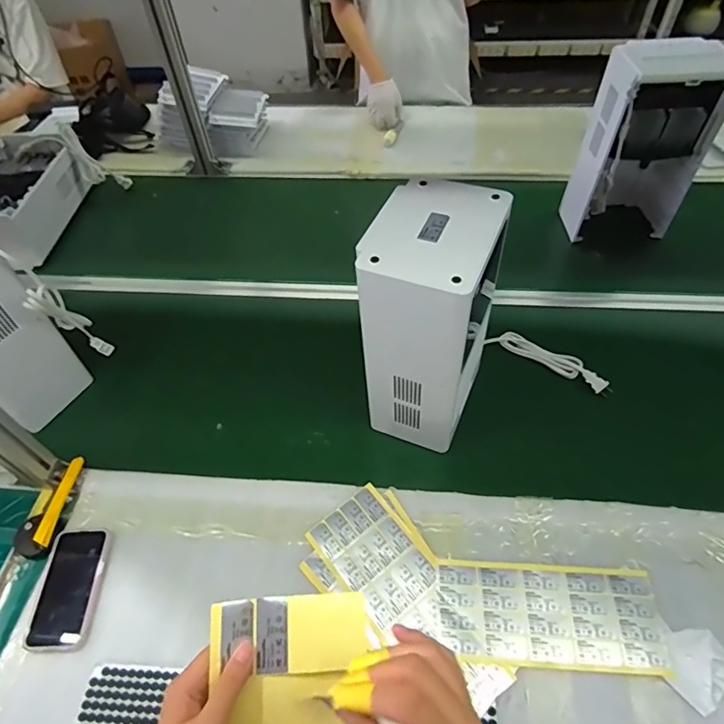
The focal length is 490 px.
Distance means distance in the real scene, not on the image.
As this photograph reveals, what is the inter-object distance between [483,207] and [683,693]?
0.611 meters

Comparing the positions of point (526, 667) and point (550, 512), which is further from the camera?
point (550, 512)

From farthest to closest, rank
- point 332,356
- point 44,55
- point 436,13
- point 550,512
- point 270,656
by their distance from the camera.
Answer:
point 44,55
point 436,13
point 332,356
point 550,512
point 270,656

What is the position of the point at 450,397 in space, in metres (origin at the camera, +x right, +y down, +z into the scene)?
(0.121, 0.049, 0.675)

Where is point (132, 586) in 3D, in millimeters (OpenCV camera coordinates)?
(-310, 304, 669)

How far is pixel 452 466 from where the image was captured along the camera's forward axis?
2.983 feet

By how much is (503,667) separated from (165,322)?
2.523 feet

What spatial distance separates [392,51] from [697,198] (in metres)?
1.070

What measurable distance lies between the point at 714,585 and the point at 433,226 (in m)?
0.584

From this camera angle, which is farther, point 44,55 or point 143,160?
point 44,55

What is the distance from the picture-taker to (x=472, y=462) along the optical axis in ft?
2.998

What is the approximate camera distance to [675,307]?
932 mm

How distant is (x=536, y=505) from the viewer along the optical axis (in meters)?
0.702

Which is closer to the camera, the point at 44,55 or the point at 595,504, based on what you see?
the point at 595,504

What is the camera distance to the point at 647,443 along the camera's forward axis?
78.8cm

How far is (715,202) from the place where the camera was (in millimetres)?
1552

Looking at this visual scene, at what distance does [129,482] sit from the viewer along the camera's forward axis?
2.483 feet

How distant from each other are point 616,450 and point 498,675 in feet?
1.354

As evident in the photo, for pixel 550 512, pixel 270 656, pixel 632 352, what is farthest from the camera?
pixel 632 352

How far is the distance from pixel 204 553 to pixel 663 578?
62.1 centimetres

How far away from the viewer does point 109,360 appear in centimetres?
88.3

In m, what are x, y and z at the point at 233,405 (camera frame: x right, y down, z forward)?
(-0.252, 0.085, 0.967)

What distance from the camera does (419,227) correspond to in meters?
0.580
